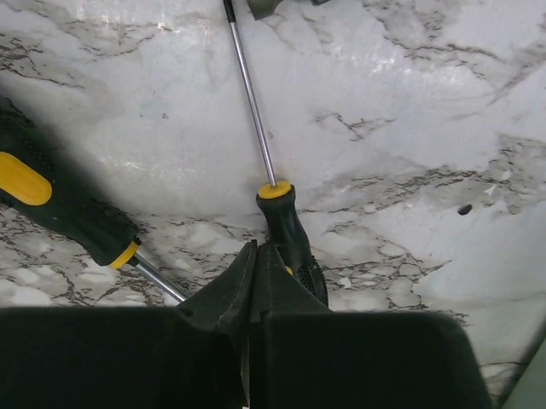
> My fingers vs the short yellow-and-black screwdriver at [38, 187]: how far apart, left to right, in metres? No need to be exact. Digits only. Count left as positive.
0.08
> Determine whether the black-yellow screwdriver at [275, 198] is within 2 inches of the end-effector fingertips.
yes
